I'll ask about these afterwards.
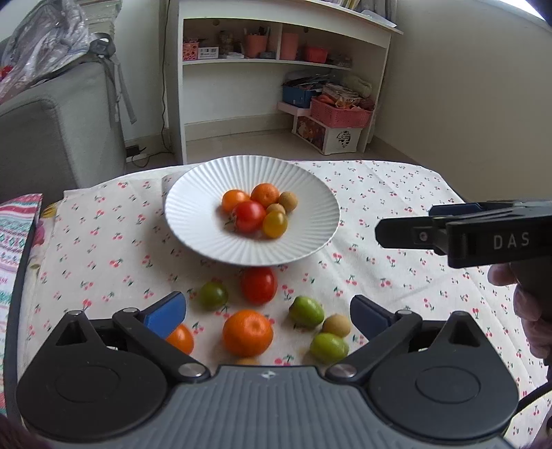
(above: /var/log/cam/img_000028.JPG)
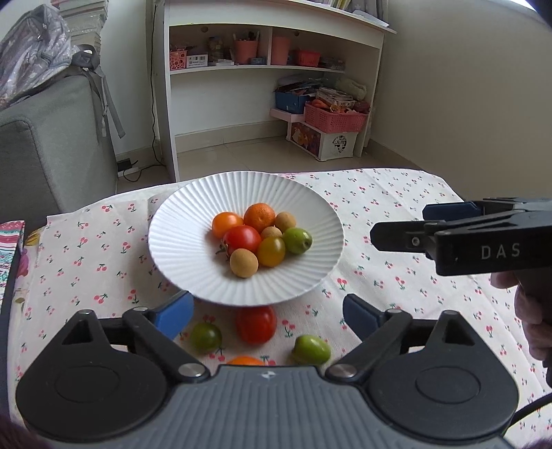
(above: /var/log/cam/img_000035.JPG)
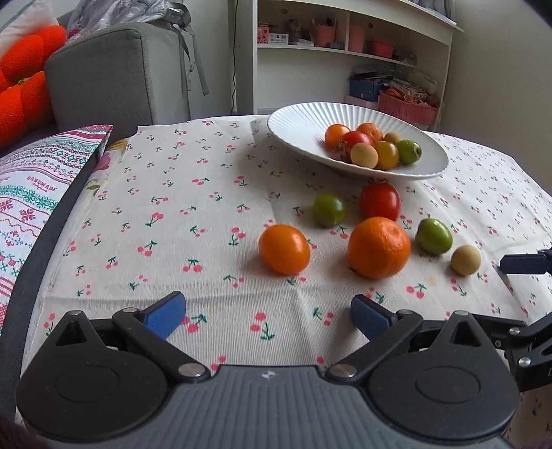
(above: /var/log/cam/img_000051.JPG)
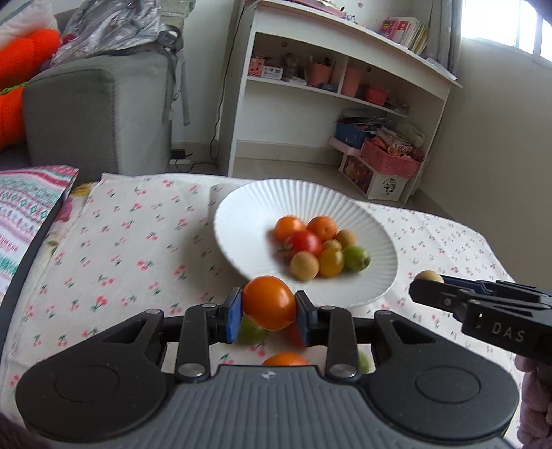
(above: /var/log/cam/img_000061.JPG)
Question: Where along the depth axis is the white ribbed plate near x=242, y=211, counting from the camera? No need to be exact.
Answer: About 12 in.

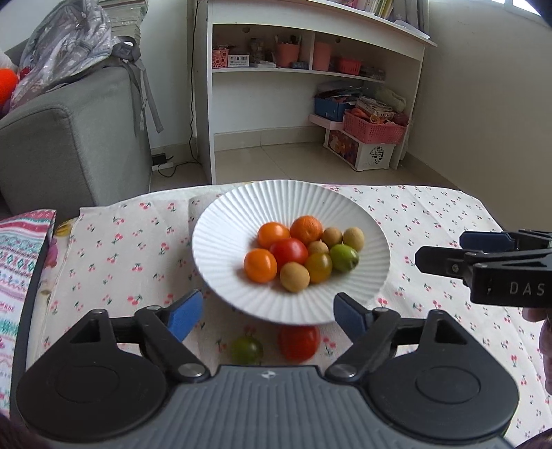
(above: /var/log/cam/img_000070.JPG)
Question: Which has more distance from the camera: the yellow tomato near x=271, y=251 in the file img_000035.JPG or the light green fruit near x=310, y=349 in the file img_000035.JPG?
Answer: Looks like the yellow tomato.

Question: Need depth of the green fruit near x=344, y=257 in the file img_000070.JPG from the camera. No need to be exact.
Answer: It's about 10 in away.

